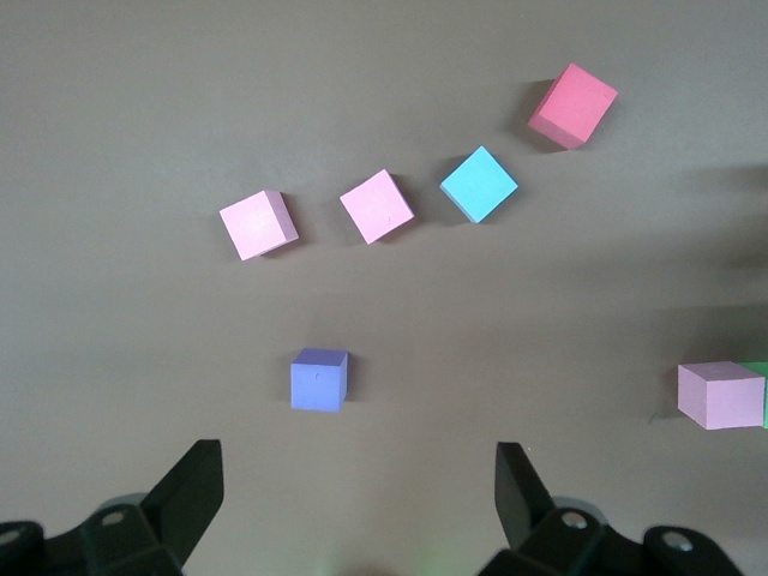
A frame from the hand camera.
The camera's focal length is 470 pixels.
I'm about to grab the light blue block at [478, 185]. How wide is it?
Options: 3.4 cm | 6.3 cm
6.3 cm
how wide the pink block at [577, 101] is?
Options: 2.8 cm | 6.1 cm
6.1 cm
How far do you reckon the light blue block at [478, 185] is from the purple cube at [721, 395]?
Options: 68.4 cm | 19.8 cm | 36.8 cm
36.8 cm
